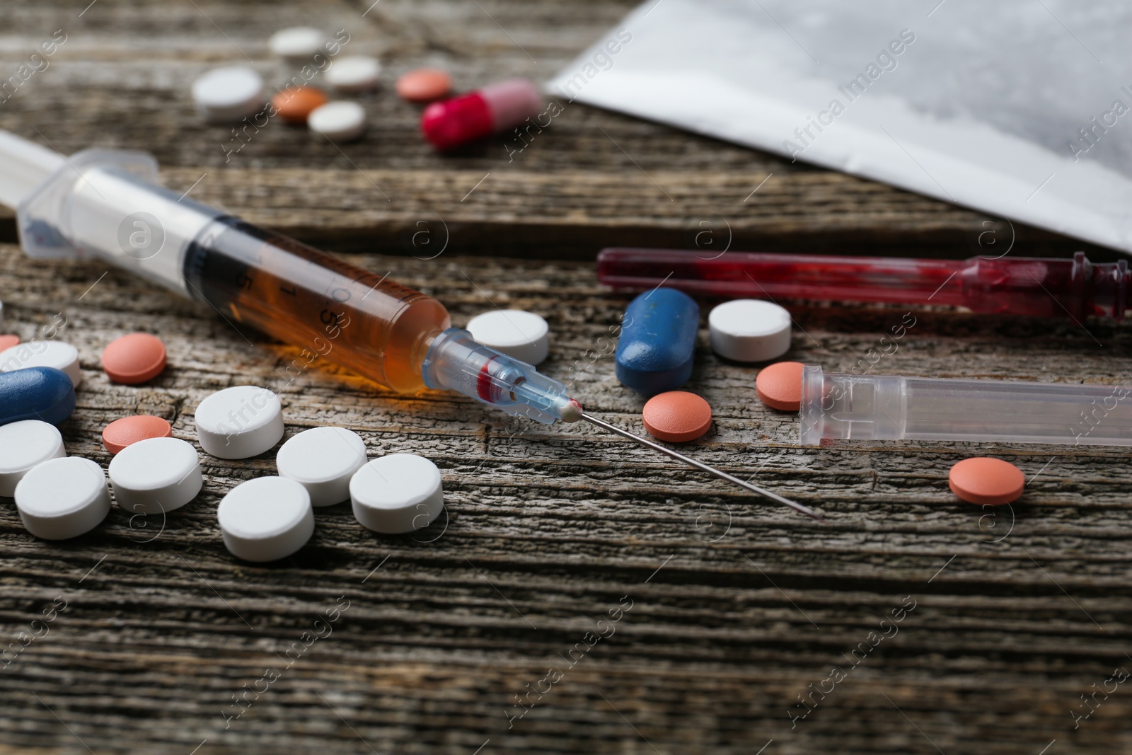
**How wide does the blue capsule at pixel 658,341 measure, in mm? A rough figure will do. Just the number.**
9

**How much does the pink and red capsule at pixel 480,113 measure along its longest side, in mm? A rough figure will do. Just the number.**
18

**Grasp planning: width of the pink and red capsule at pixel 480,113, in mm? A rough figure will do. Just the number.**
7

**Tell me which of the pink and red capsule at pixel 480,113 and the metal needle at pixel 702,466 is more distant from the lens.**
pink and red capsule

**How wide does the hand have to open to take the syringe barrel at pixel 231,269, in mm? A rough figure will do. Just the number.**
11

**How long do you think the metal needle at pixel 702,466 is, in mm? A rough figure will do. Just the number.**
27

